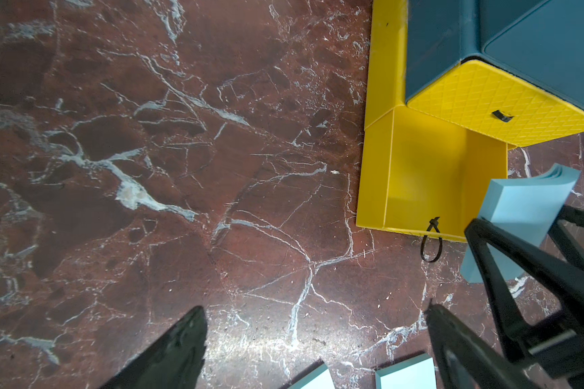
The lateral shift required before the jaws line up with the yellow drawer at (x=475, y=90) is 0.136 meters right.
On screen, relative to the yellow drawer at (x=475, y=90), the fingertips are lower.
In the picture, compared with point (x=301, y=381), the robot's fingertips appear higher.
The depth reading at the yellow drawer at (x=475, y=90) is 0.192 meters.
